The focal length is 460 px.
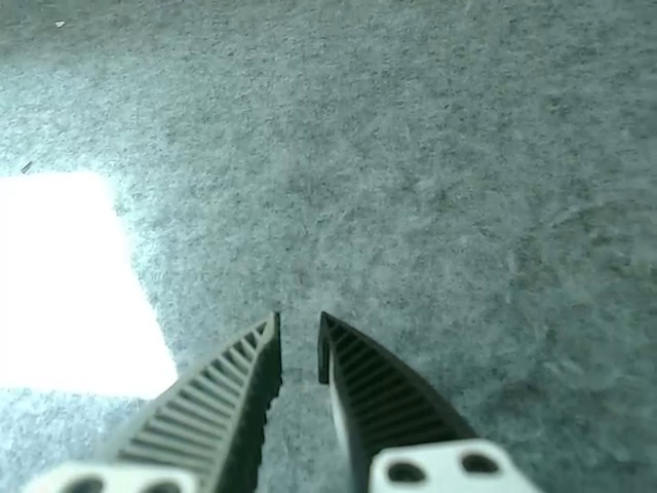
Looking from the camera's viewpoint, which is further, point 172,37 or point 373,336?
point 172,37

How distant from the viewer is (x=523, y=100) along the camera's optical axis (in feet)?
0.701

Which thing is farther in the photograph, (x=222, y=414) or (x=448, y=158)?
(x=448, y=158)

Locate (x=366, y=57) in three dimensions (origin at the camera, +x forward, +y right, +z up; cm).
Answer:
(25.2, 2.2, 10.4)

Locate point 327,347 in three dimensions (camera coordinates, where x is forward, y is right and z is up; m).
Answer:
(0.119, 0.000, -0.025)

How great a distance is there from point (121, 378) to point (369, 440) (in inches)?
5.48

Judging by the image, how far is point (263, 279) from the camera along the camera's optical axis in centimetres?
19.7

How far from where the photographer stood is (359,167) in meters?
0.215

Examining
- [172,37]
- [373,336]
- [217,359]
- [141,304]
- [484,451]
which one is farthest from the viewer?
[172,37]

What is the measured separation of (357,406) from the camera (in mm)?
93

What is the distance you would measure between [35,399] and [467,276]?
0.181 meters

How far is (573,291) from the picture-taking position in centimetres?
16.7

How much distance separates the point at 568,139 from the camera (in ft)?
0.651

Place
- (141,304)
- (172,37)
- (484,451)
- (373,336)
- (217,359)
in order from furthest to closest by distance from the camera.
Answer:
(172,37)
(141,304)
(373,336)
(217,359)
(484,451)

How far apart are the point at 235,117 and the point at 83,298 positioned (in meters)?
0.118

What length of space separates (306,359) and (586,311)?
0.102 meters

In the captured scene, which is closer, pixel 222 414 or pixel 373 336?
pixel 222 414

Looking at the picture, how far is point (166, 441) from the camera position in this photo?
83 mm

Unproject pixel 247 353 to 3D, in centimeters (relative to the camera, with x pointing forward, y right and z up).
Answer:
(11.1, -1.9, -2.5)

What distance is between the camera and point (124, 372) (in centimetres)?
18.9

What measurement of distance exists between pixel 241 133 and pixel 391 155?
82 millimetres

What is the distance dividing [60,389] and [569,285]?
203 millimetres

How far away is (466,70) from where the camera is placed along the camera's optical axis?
0.230 m
